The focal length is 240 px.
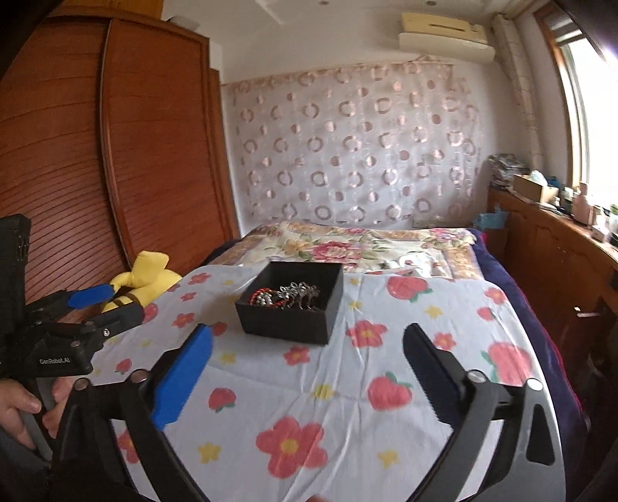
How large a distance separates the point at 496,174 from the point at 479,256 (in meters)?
1.207

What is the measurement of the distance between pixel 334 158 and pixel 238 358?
79.04 inches

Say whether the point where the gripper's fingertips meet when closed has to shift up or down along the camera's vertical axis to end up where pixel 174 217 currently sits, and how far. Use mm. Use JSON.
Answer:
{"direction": "up", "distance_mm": 246}

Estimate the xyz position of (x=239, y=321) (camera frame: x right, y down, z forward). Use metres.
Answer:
(-0.111, 0.099, 0.364)

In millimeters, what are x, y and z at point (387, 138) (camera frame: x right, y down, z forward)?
(686, -1047, 1770)

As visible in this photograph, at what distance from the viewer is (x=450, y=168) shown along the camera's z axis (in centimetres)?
169.3

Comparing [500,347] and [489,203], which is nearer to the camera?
[500,347]

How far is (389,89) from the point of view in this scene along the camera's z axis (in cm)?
155.6

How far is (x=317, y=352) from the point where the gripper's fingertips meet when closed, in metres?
0.183

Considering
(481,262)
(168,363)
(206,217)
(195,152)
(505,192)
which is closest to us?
(168,363)

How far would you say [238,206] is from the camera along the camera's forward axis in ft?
7.944

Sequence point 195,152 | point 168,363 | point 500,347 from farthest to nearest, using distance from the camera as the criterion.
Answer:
1. point 195,152
2. point 500,347
3. point 168,363

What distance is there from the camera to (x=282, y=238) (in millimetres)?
1375

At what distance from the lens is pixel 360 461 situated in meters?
0.154

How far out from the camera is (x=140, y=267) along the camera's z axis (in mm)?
639

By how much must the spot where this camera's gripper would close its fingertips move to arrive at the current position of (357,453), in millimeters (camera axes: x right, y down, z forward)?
(45, 141, 32)

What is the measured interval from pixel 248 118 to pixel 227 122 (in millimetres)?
253

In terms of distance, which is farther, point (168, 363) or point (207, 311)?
point (207, 311)

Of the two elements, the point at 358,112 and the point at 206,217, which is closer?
the point at 206,217

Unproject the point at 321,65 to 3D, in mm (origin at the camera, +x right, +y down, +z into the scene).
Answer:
(118, -1749, 1603)

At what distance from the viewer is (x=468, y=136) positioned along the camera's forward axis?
1509mm

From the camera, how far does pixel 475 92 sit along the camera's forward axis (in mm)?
1294

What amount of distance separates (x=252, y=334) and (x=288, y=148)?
205.5 centimetres

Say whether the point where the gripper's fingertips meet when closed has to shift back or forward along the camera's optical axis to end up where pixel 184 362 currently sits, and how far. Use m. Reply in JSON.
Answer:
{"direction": "back", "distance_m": 0.048}

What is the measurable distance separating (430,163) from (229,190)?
195.6cm

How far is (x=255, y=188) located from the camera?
2294 millimetres

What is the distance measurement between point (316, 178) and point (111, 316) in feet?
7.029
